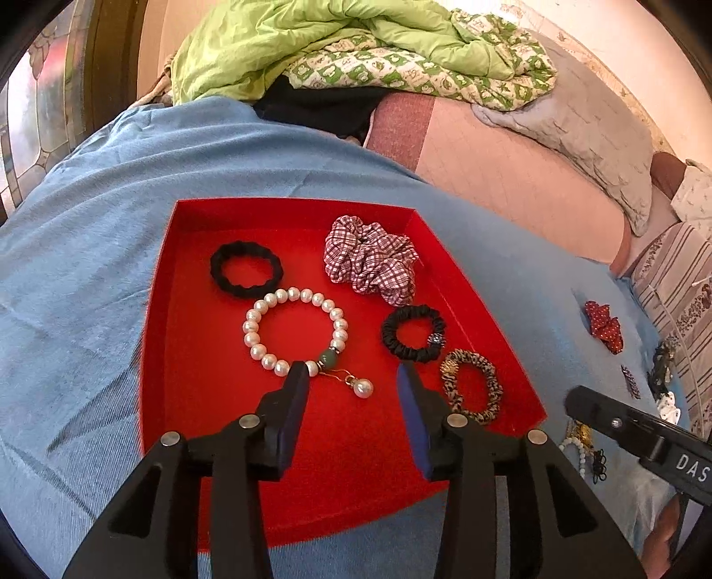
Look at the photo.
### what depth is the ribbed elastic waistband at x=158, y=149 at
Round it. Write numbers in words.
Not in frame.

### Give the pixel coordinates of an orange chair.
Orange chair not visible.

### How far away from the viewer does the red tray at x=187, y=401 sit? Round it. Write numbers in words.
Thirteen centimetres.

### how far the spot at pixel x=167, y=308 from the plaid scrunchie at x=371, y=263
Round it. Write numbers in words.
Fifteen centimetres.

